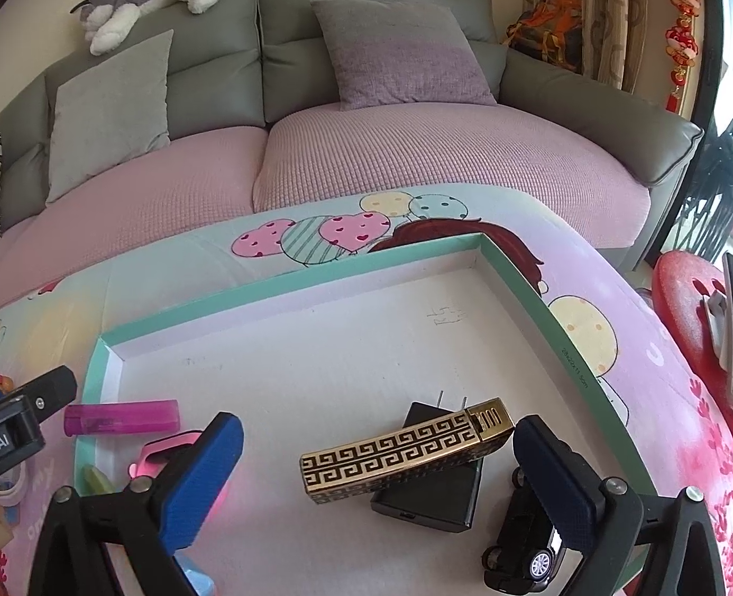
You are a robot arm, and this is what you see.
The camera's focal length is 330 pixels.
Input: Where along the depth axis is the surface at (521,458), counting from the camera? Reply in plain English.
Output: I'd estimate 0.092m.
Input: Out of the tray seen at (285,285) and the gold lighter seen at (407,454), which is closer in? Reply in plain English.
Output: The gold lighter is nearer.
Input: Judge whether the surface at (519,393) lies more than 0.09m away from the camera. (yes/no)
Output: yes
Input: Which is closer to the camera if you compare the surface at (446,256) and the surface at (331,123)? Reply in plain English.
Output: It looks like the surface at (446,256) is nearer.
Input: Depth of the surface at (560,213) from the viewer? Reply in plain English.
Output: The surface at (560,213) sits about 0.451m away.
Input: What's the z-distance of the surface at (249,278) from the camera? Reply in plain English.
Output: It's 0.247m away.
Input: Length of the straight line joining the tray seen at (285,285) and the surface at (446,256)? Reply in plain English.
Output: ~0.111m
Input: Estimate the real-world distance between the surface at (331,123) and the gold lighter seen at (407,454). Reply in plain English.
Output: About 0.600m.
